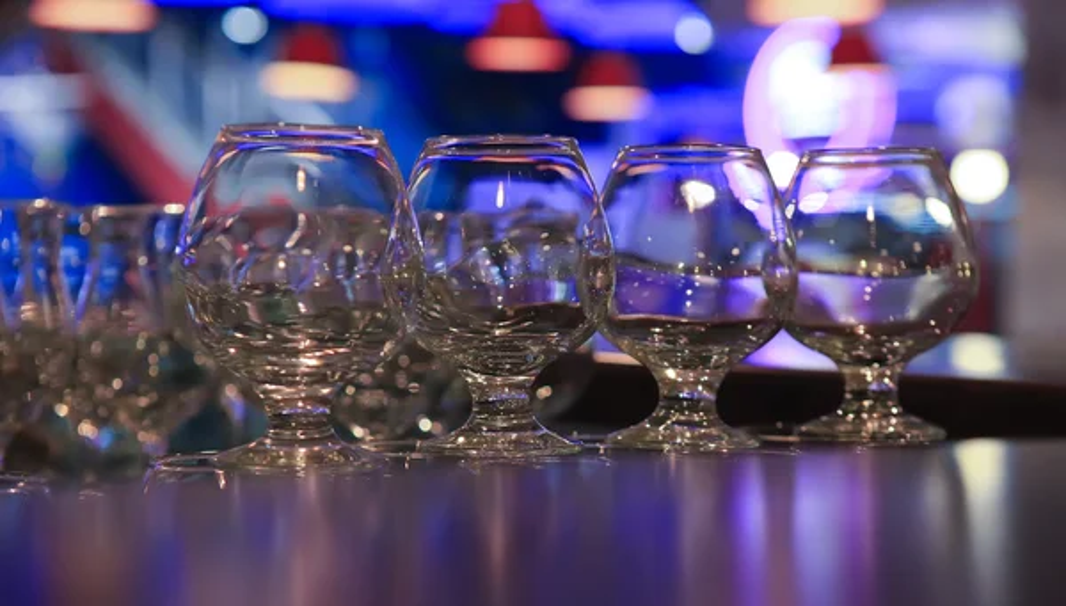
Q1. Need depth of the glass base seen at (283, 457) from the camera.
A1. 34.7 inches.

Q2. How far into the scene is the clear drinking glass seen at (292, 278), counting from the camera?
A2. 35.2 inches.

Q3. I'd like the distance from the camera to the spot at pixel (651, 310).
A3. 37.5 inches.

